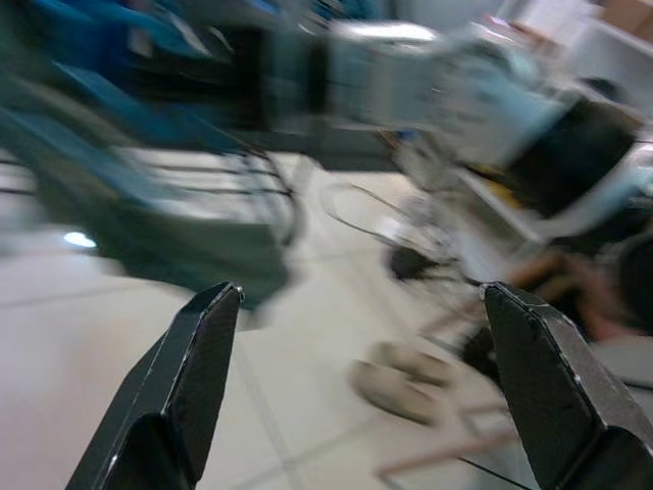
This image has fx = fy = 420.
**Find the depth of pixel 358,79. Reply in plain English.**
Seen from the camera, pixel 358,79 lies at a depth of 22.4 cm.

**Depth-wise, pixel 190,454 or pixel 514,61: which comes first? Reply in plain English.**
Comparing how far pixel 190,454 and pixel 514,61 are from the camera, the nearer is pixel 190,454.

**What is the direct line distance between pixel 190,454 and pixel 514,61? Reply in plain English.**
The Euclidean distance from pixel 190,454 to pixel 514,61 measures 21.9 cm.

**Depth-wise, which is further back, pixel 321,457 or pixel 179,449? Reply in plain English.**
From the camera's viewpoint, the farther of pixel 321,457 and pixel 179,449 is pixel 321,457.

